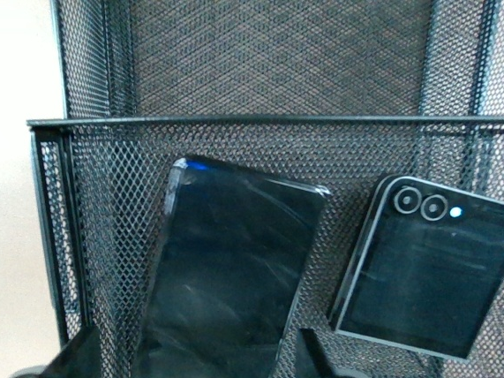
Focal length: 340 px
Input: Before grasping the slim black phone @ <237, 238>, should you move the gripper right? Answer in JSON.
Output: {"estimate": true}
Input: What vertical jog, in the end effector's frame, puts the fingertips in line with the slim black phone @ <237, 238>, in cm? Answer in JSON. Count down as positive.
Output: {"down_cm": -4.9}
